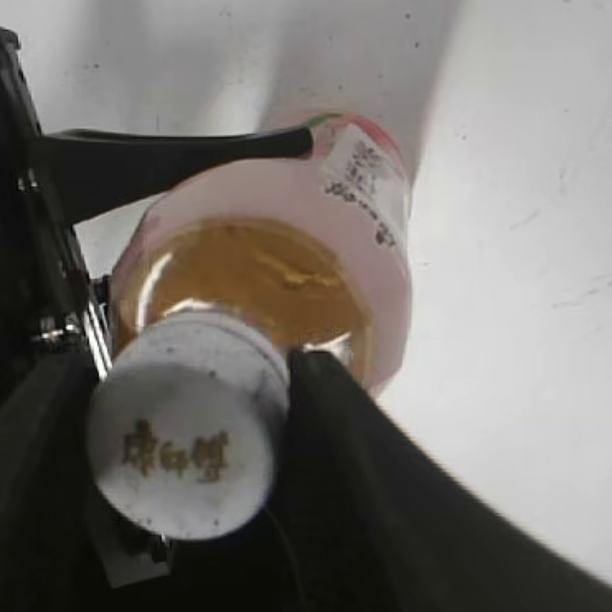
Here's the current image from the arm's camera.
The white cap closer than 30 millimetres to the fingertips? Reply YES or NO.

YES

